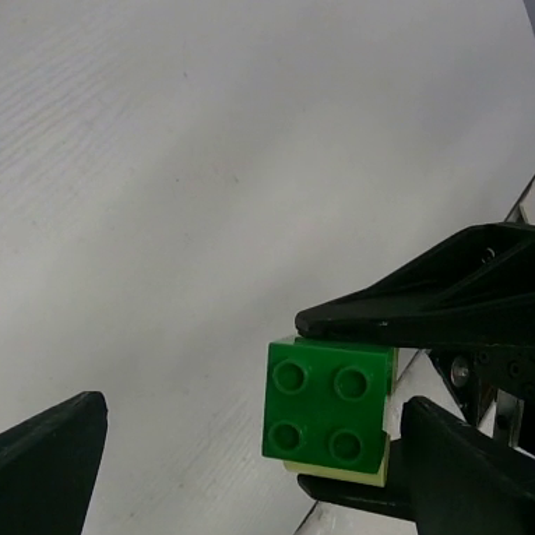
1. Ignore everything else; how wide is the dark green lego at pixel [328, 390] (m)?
0.032 m
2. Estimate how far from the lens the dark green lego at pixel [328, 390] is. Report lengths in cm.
14.4 cm
